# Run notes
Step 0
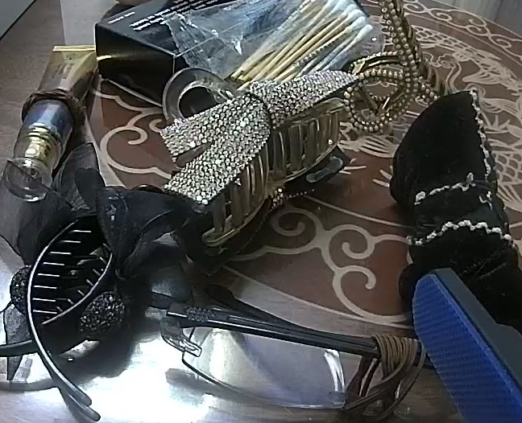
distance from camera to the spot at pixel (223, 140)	12.6 centimeters
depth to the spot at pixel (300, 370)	13.9 centimeters
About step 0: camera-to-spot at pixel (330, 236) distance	17.5 centimeters
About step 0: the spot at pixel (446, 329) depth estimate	9.0 centimeters
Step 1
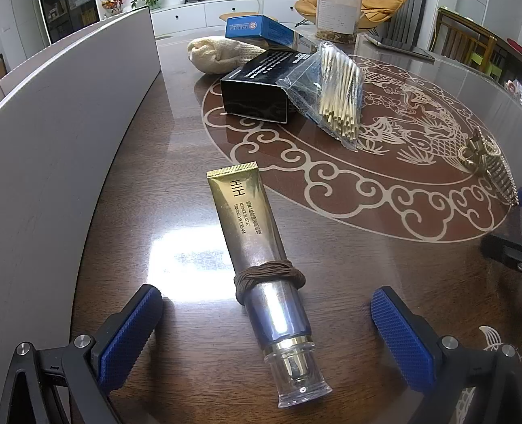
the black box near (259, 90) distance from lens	17.2 centimeters
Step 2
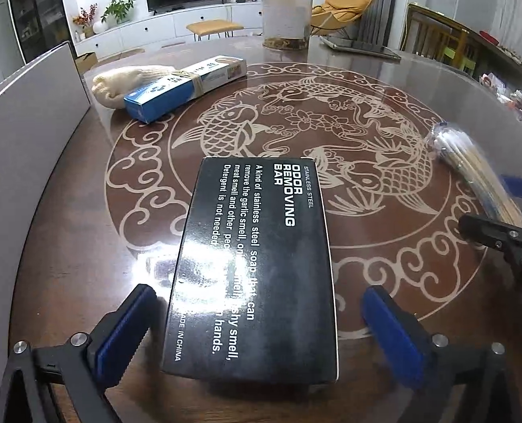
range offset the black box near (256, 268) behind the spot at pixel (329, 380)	2.6 centimeters
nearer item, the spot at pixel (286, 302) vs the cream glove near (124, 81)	the spot at pixel (286, 302)
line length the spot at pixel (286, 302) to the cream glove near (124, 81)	22.8 centimeters
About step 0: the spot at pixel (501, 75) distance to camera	27.3 centimeters
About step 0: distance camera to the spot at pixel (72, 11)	27.6 centimeters
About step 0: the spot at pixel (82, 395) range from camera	11.4 centimeters
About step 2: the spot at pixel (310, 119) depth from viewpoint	20.3 centimeters
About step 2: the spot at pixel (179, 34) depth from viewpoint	193.9 centimeters
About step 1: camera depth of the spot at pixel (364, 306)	10.9 centimeters
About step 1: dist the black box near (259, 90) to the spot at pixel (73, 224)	15.8 centimeters
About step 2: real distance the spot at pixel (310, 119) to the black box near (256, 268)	15.9 centimeters
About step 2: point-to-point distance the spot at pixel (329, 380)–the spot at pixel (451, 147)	19.7 centimeters
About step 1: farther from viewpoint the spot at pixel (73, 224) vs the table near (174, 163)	the table near (174, 163)
